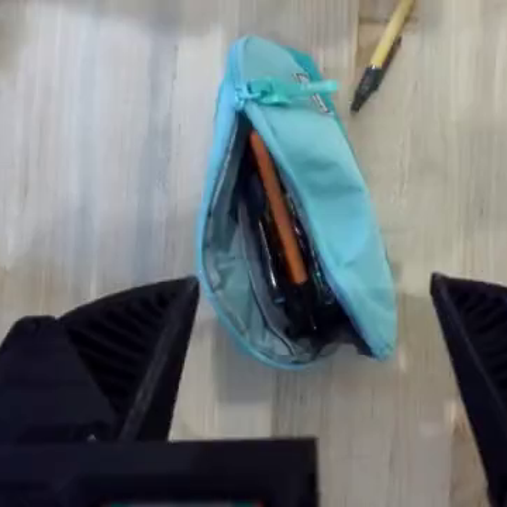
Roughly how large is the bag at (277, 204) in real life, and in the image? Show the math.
Actual size ≈ 20.9 cm
Opposite edges: (236, 41), (316, 360)
Apparent size = √((316 - 236)² + (360 - 41)²) = 329 px
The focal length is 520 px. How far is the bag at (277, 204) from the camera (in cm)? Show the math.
Depth = focal length · actual size / apparent size = 520 · 20.9 / 329 = 33.0 cm
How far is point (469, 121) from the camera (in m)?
0.39
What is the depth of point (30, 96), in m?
0.40
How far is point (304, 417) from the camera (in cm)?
38.9
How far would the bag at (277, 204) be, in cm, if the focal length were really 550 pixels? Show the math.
Depth = focal length · actual size / apparent size = 550 · 20.9 / 329 = 34.9 cm
